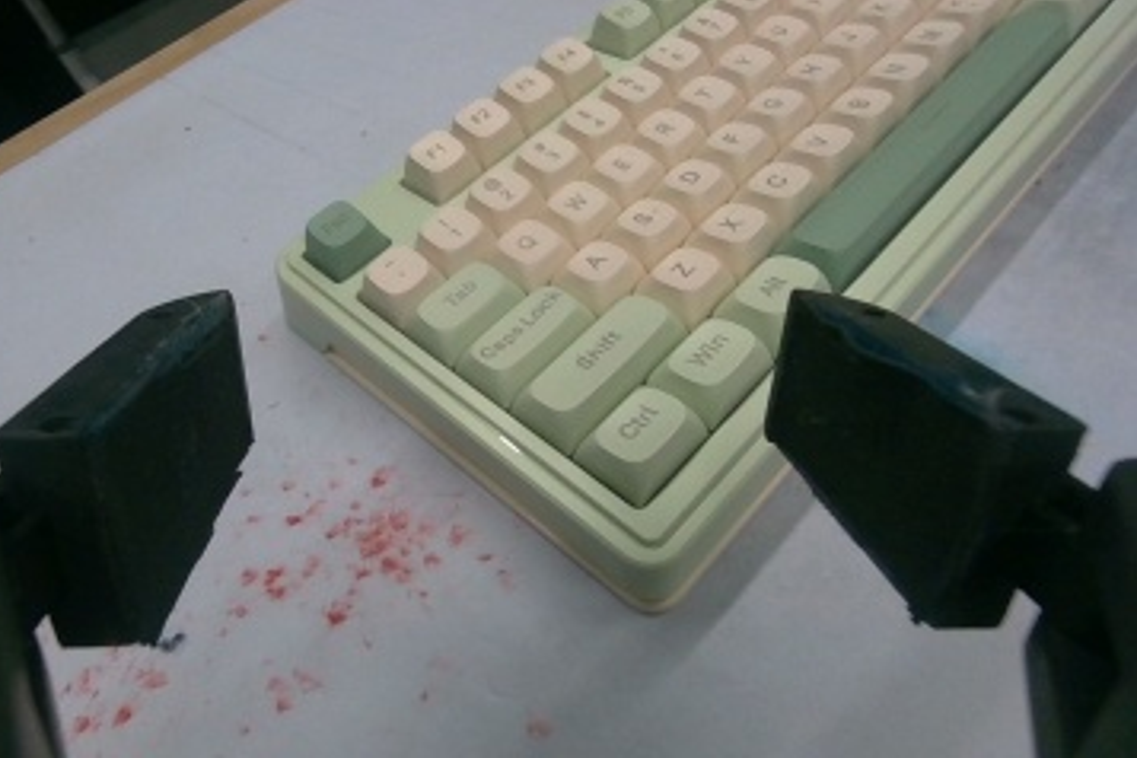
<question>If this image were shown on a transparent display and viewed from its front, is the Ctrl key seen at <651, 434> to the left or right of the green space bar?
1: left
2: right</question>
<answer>1</answer>
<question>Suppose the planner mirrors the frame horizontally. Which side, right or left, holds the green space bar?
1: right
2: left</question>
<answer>2</answer>
